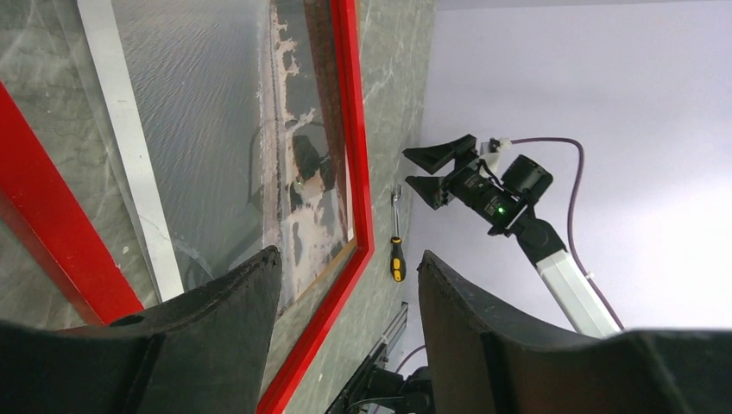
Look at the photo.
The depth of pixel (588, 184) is 30.4 in.
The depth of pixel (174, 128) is 9.2 in.
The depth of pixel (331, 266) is 18.8 in.
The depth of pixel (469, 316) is 3.2 in.
